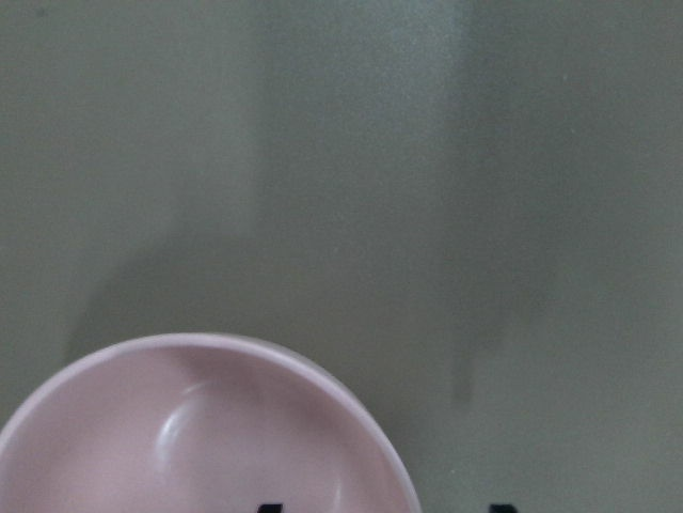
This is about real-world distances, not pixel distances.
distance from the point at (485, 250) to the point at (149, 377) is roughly 0.128m
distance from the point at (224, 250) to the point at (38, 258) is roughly 0.074m
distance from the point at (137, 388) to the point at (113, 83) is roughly 0.114m
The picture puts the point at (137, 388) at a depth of 0.167m.
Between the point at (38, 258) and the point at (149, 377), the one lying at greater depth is the point at (38, 258).
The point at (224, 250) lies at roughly 0.190m from the camera.
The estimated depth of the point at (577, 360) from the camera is 0.188m.
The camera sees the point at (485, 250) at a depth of 0.187m.
